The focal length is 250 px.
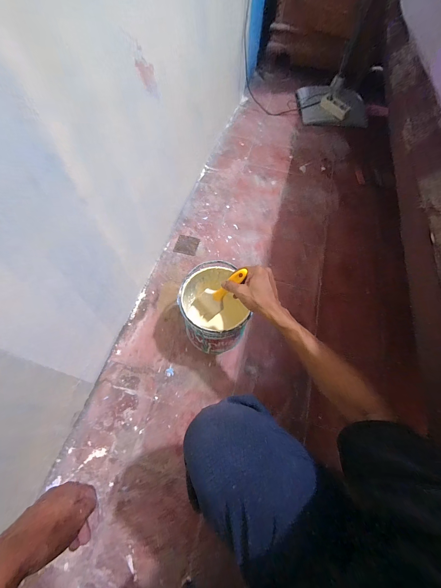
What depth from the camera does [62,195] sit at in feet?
1.349

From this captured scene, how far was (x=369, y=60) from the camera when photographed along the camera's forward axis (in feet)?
3.887

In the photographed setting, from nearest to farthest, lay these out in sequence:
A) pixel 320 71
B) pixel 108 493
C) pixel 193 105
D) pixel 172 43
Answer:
pixel 108 493 < pixel 172 43 < pixel 193 105 < pixel 320 71

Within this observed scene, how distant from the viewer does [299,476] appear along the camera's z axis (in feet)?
0.983

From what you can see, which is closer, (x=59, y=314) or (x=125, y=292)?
(x=59, y=314)

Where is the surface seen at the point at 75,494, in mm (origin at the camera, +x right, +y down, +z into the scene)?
(-184, 254, 311)

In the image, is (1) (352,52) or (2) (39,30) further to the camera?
(1) (352,52)

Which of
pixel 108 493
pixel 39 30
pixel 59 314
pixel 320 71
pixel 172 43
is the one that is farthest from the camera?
pixel 320 71

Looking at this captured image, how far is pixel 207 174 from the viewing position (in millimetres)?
1086

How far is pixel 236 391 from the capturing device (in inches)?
26.16

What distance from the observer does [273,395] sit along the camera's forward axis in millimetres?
672

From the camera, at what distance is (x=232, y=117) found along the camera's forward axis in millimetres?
1298

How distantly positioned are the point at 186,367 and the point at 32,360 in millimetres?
361

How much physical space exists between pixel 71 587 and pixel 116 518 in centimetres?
11.9

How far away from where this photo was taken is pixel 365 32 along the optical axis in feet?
3.665

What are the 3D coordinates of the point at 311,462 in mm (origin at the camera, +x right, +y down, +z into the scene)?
(119, 221, 321)

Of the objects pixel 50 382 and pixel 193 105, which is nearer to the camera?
pixel 50 382

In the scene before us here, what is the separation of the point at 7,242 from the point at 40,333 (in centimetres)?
16.8

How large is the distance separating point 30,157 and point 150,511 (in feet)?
2.307

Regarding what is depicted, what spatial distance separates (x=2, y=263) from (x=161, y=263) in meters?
0.523

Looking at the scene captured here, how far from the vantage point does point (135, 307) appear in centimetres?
76.6

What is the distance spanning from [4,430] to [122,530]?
33.6 centimetres

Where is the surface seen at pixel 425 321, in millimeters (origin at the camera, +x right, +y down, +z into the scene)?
(375, 51, 449)
